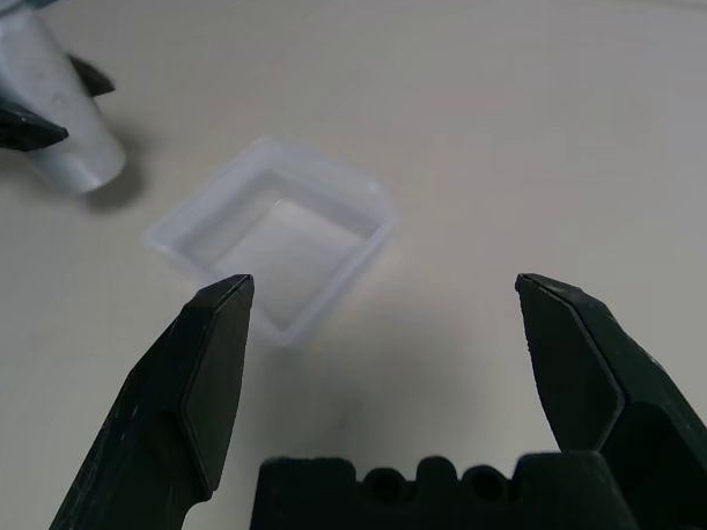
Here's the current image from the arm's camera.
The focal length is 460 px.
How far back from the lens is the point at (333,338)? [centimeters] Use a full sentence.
The point at (333,338) is at a depth of 22 centimeters.
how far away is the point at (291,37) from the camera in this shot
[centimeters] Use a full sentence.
Along the camera's viewing axis, the point at (291,37) is 42 centimeters out.
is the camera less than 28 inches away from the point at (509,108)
yes
